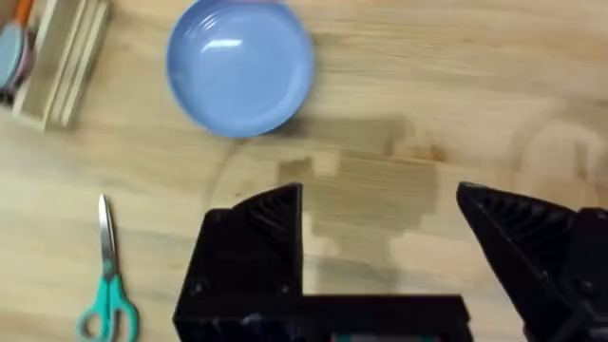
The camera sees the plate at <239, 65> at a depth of 43.3cm.
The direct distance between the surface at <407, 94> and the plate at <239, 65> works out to 21.0cm.
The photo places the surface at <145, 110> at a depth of 44.6cm.
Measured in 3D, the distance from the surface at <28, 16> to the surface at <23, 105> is 11.2cm.
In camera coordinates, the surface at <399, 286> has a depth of 43.5cm.
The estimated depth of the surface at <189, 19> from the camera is 42.0cm.
